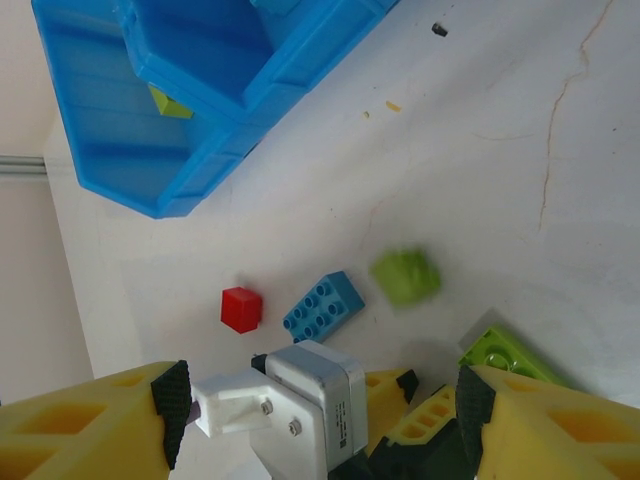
Trimming a strip off just one side edge, which side, right or left, would you crop to cut out the lime green brick at (496, 349) but keep the blue lego at (332, 302)?
right
Sweeping the lime green brick at (496, 349) closer to the blue lego at (332, 302): fingers go on which side of the lime green brick at (496, 349), left or right, in the camera view?
right
